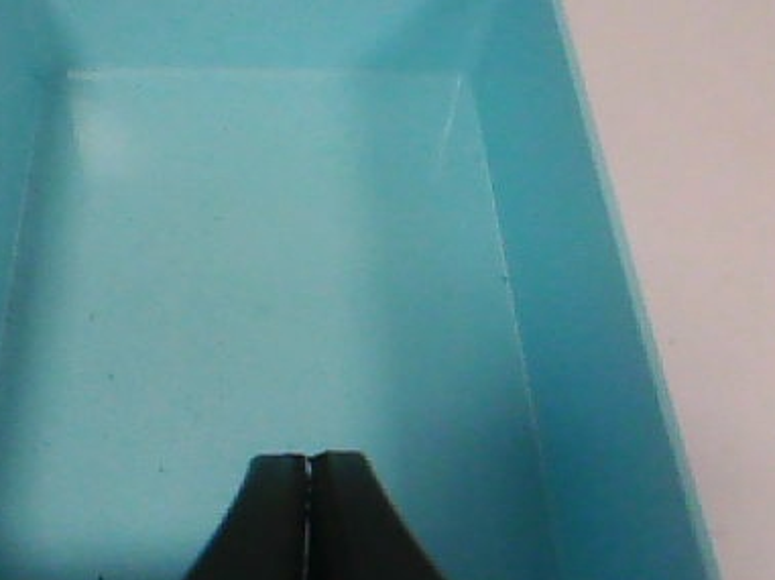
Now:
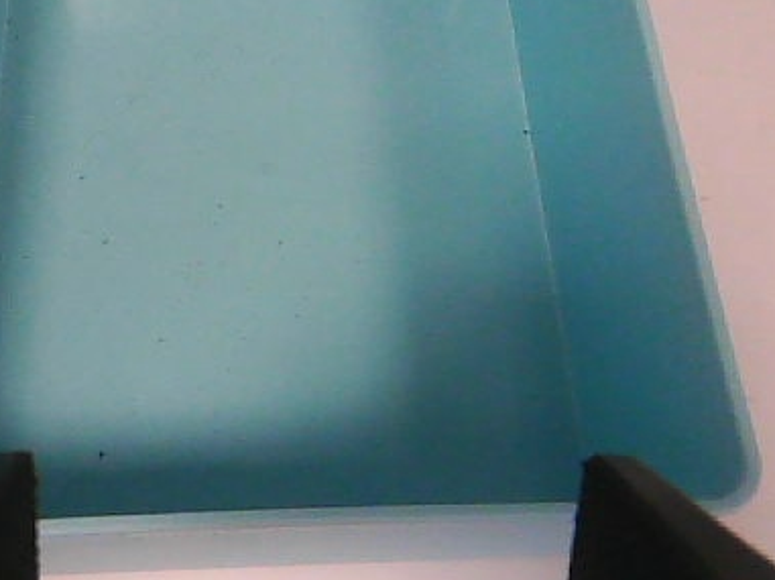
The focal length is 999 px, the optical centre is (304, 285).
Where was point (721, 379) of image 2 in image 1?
[683, 507]
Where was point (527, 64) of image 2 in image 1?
[505, 218]
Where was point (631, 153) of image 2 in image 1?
[597, 300]
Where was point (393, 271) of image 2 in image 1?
[382, 407]
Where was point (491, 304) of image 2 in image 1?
[474, 439]
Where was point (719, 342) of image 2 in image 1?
[680, 473]
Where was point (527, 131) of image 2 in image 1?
[506, 279]
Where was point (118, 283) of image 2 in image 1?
[123, 416]
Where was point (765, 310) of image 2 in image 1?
[733, 449]
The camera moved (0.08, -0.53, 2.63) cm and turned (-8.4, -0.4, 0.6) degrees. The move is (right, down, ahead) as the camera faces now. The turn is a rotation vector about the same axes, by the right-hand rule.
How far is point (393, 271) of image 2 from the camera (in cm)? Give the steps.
In image 1: (382, 407)
Lens distortion: small
Corrected for the turn = (382, 407) rotated by (8.4, 0.4, -0.6) degrees = (389, 259)
Parallax in y = 259 - 271 = -12 px
Pixels from centre = 259 - 285 = -26 px
Depth = (focal length · move down - pixels from centre · move ahead) / parallax = (999 · (-0.53) - (-26) · 2.63) / (-12) = (-529.47 - (-68.38)) / (-12) = -461.09 / (-12) = 38.4 cm
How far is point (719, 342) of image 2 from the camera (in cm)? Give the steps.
In image 1: (680, 473)
Lens distortion: small
Corrected for the turn = (680, 473) rotated by (8.4, 0.4, -0.6) degrees = (683, 321)
Parallax in x = 683 - 719 = -36 px
Pixels from centre = 683 - 304 = 379 px
Depth = (focal length · move right - pixels from centre · move ahead) / parallax = (999 · 0.08 - 379 · 2.63) / (-36) = (79.92 - 996.77) / (-36) = -916.85 / (-36) = 25.5 cm
